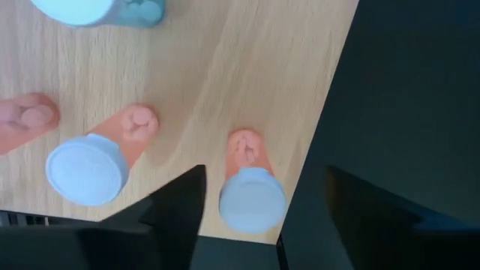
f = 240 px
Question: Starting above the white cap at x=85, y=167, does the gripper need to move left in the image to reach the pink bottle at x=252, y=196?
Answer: no

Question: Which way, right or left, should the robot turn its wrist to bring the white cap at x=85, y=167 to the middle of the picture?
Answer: left

